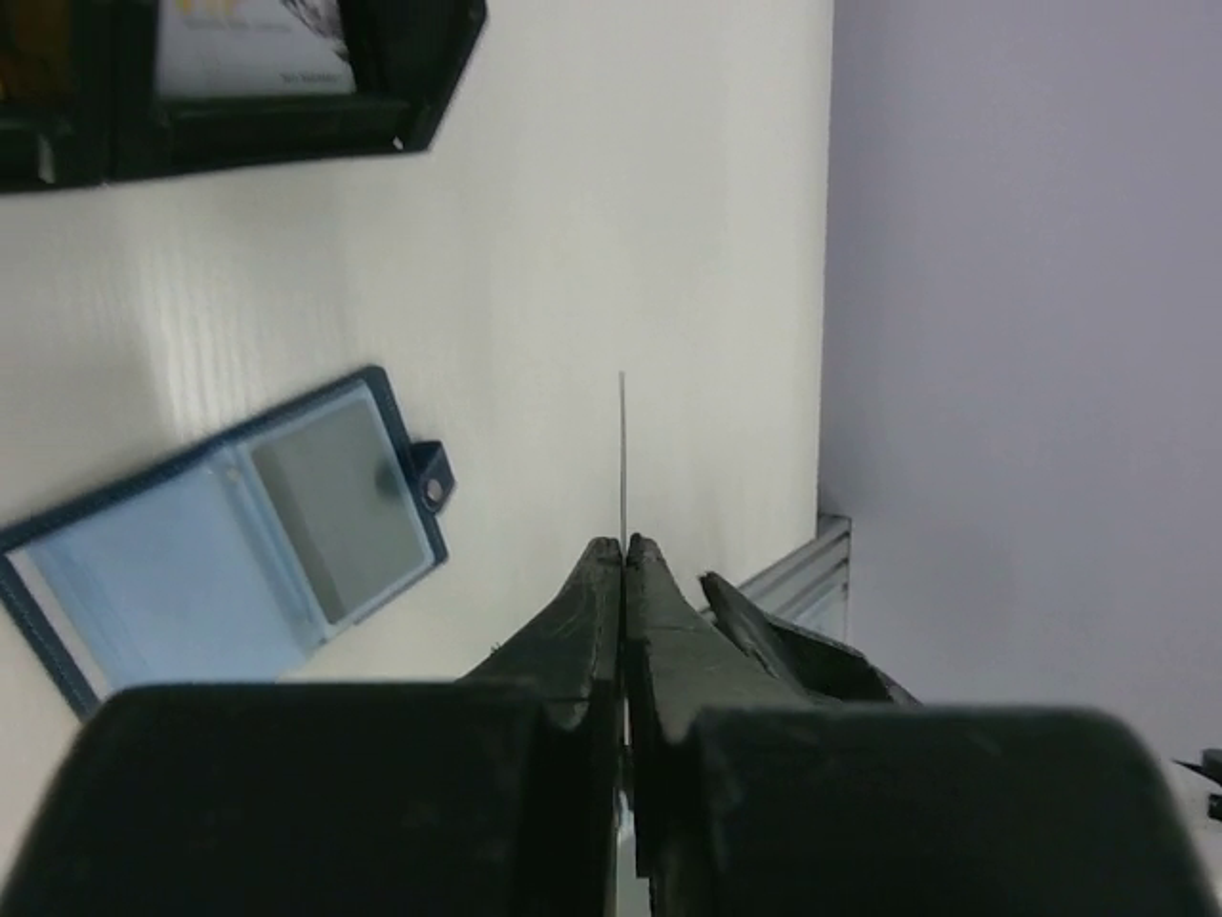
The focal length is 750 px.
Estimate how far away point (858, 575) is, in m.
0.790
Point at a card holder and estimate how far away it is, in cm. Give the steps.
Pixel: (210, 568)
Edge pixels: (189, 449), (287, 669)
Size in pixels = √((287 − 189)² + (669 − 449)²) = 241 px
Physical size ≈ 9.9 cm
Depth = focal length × physical size / size in pixels = 750 × 9.9 / 241 = 30.8 cm
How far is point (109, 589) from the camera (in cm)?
25.6
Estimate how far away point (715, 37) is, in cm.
49.5
